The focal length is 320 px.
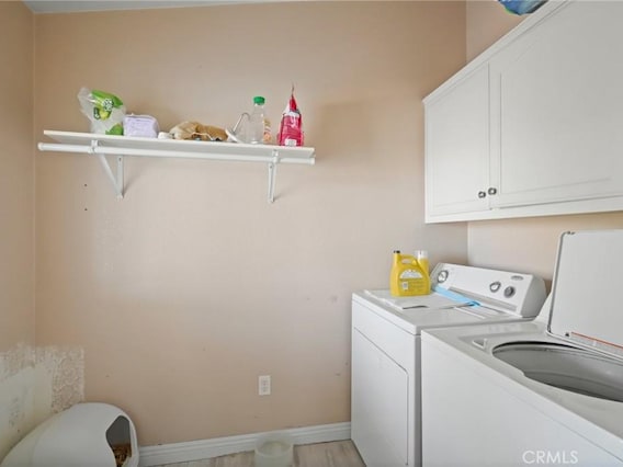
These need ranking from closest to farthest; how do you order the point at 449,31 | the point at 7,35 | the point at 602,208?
the point at 602,208 < the point at 7,35 < the point at 449,31

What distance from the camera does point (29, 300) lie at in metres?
1.73

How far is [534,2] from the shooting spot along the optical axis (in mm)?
1279

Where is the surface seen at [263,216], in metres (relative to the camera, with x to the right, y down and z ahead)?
(-0.29, -0.10, 1.94)

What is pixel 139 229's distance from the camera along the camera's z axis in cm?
184

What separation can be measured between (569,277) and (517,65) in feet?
2.95

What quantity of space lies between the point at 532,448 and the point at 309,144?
5.66 ft

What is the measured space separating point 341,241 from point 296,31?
134 centimetres

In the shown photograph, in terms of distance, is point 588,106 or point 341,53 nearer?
point 588,106

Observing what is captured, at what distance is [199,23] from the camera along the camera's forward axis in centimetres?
190

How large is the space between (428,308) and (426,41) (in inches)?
68.7

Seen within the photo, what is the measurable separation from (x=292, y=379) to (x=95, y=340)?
3.76ft

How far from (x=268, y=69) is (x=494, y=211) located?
1511 mm

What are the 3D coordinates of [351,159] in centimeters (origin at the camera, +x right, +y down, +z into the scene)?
(26, -47, 203)

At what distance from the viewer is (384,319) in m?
1.54

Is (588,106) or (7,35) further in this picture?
(7,35)

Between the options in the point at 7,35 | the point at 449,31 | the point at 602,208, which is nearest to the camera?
the point at 602,208

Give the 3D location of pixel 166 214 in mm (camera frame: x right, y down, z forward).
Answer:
(-839, -111, 1856)

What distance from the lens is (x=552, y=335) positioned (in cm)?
122

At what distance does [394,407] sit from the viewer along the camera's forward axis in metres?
1.44

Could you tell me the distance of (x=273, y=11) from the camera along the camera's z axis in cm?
196

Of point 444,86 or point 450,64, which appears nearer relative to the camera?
point 444,86

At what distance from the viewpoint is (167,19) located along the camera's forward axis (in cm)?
187
